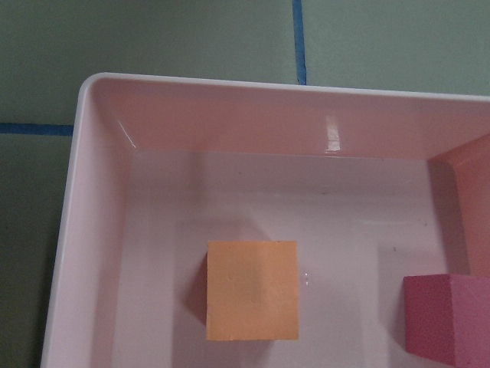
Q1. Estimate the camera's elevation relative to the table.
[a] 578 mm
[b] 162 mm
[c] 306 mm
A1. [c]

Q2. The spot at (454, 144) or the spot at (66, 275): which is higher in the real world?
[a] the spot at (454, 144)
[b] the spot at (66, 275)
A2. [b]

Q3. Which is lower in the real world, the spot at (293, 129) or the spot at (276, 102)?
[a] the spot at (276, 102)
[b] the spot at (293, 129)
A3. [b]

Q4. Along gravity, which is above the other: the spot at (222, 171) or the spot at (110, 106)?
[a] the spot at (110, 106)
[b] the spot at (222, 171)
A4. [a]

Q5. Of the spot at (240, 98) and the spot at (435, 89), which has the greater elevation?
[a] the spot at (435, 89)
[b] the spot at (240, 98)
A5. [b]

